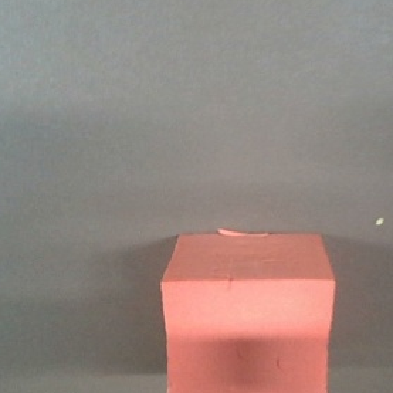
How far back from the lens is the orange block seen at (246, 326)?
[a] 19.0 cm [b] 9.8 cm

a

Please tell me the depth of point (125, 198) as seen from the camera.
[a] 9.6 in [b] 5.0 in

a

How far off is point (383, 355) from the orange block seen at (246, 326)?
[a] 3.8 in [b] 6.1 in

a

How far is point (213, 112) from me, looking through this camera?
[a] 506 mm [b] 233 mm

b

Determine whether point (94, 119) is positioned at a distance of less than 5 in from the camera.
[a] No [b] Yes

a

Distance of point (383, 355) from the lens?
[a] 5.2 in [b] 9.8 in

b

